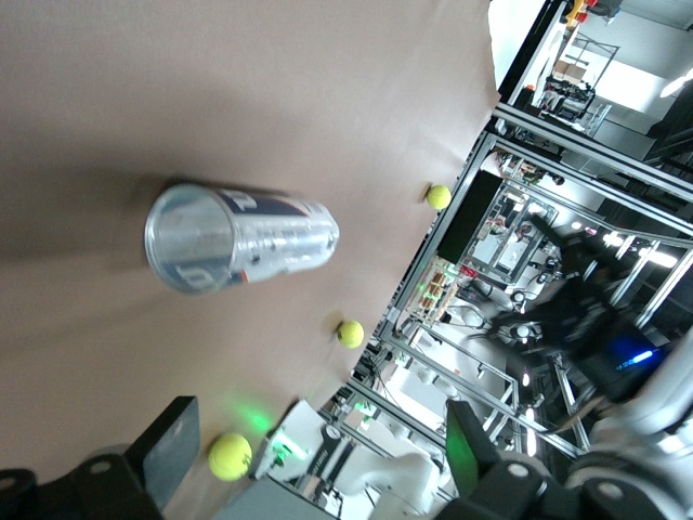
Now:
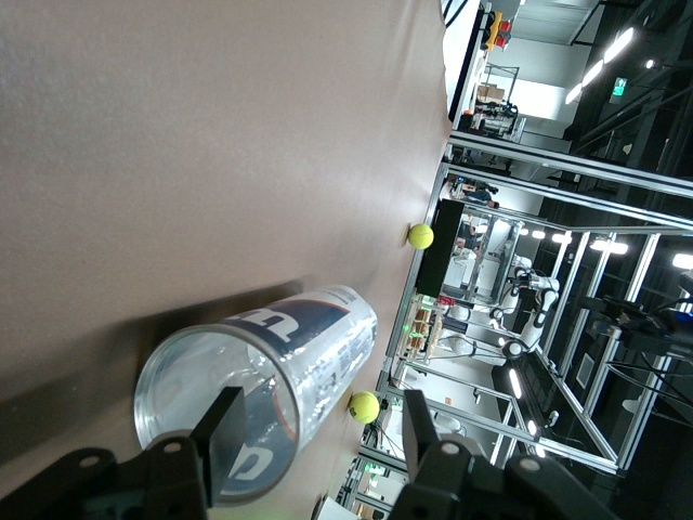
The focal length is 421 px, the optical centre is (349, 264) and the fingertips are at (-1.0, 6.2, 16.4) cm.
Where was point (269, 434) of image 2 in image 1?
[217, 269]
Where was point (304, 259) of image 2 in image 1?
[294, 176]
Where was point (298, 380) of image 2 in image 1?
[240, 233]
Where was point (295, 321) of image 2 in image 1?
[255, 202]
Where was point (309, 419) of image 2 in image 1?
[242, 257]
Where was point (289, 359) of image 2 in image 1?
[238, 219]
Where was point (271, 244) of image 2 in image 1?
[261, 154]
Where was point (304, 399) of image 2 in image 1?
[243, 248]
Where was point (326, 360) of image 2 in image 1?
[270, 233]
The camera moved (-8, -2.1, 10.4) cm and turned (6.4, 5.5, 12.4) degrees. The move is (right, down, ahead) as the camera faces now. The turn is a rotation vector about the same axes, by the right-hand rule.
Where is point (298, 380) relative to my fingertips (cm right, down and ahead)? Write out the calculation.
Match in image 1: (240, 233)
Lens distortion: small
With the camera's turn undone = (240, 233) rotated by (-6.4, -5.5, -12.4) degrees = (197, 309)
Shift in x = 197 - 298 = -101 px
Pixels from centre = 197 - 349 = -152 px
Depth = (focal length · move right - pixels from centre · move ahead) / shift = (421 · (-8) - (-152) · 10.4) / (-101) = (-3368 - (-1580.8)) / (-101) = -1787.2 / (-101) = 17.7 cm
Right of the camera = (x - centre x) · depth / focal length = (298 - 349) · 17.7 / 421 = -2.1 cm
Down from the camera = (y - centre y) · depth / focal length = (380 - 264) · 17.7 / 421 = 4.9 cm
From the fingertips = (right, down, depth) - fingertips = (-2.1, 4.9, 17.7) - (-1.0, 6.2, 16.4) = (-1.1, -1.3, 1.3) cm
Is that point where the fingertips would close? maybe
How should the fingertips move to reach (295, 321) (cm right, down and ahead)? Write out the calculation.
Match in image 1: (255, 202)
Lens distortion: small
With the camera's turn undone = (255, 202) rotated by (-6.4, -5.5, -12.4) degrees = (206, 274)
Shift in x = 206 - 295 = -89 px
Pixels from centre = 206 - 349 = -143 px
Depth = (focal length · move right - pixels from centre · move ahead) / shift = (421 · (-8) - (-143) · 10.4) / (-89) = (-3368 - (-1487.2)) / (-89) = -1880.8 / (-89) = 21.1 cm
Right of the camera = (x - centre x) · depth / focal length = (295 - 349) · 21.1 / 421 = -2.7 cm
Down from the camera = (y - centre y) · depth / focal length = (321 - 264) · 21.1 / 421 = 2.9 cm
From the fingertips = (right, down, depth) - fingertips = (-2.7, 2.9, 21.1) - (-1.0, 6.2, 16.4) = (-1.7, -3.3, 4.7) cm
Is that point where the fingertips would close? no
